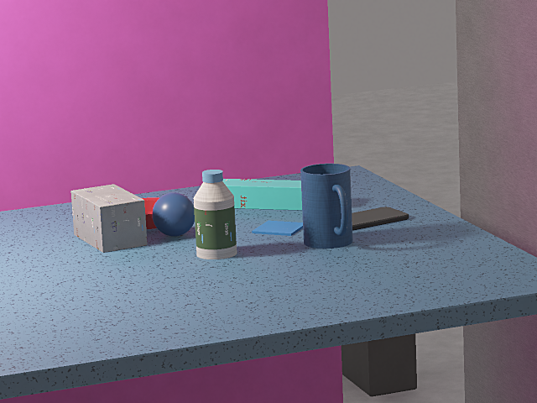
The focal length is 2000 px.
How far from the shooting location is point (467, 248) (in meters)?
2.922

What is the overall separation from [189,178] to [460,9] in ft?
1.830

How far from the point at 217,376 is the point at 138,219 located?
2.289 feet

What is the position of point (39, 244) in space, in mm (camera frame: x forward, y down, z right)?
(3056, 66, -350)

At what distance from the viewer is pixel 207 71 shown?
3.502 meters

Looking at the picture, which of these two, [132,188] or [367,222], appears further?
[132,188]

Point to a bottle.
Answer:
(215, 218)

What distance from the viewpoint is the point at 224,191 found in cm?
292.0

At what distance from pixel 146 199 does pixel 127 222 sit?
207 mm

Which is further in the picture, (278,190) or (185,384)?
(185,384)

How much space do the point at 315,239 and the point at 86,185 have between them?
644 mm

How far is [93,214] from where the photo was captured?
3.006 metres

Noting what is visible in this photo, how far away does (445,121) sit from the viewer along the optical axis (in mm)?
7371

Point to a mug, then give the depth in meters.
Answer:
(326, 206), 2.943 meters

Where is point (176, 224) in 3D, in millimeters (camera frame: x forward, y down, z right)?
(3034, 35, -139)

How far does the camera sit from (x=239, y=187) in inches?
126.24

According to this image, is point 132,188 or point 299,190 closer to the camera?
point 299,190

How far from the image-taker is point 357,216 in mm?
3103

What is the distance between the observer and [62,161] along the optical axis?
11.307 ft
